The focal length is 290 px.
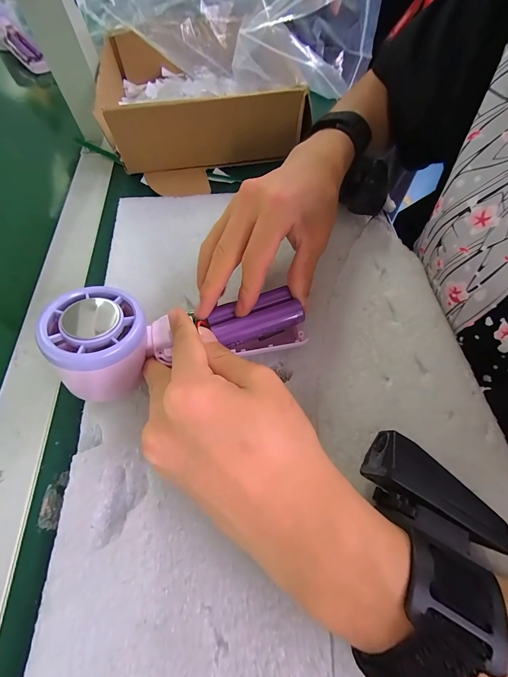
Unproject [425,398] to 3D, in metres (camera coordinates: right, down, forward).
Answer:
(0.123, 0.040, 0.213)

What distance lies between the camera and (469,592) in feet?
0.403

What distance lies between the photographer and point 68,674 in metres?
0.160

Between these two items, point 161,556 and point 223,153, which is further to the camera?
point 223,153

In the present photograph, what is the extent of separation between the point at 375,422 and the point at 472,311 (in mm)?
114

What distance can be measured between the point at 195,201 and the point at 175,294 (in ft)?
0.361

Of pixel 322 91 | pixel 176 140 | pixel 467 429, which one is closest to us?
pixel 467 429

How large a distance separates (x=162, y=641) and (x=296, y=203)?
9.63 inches

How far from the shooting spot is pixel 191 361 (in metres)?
0.156

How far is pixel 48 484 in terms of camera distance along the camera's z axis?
0.203 m

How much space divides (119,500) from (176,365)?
0.101 metres

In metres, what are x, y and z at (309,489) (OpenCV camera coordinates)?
(0.024, 0.062, 0.131)

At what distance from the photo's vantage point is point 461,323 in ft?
0.742

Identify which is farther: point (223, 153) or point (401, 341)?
point (223, 153)

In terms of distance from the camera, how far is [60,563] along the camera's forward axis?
17.7 centimetres

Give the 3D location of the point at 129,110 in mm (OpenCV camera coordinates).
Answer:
(-114, -213, 252)

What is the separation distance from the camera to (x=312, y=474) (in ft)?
0.443

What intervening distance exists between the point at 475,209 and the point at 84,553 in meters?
0.328

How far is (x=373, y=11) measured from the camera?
292 millimetres

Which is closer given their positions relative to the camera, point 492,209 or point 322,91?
point 492,209

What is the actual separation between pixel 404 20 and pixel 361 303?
528 millimetres

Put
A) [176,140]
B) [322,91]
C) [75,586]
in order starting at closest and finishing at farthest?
[75,586] → [176,140] → [322,91]

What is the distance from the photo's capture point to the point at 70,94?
0.964 feet
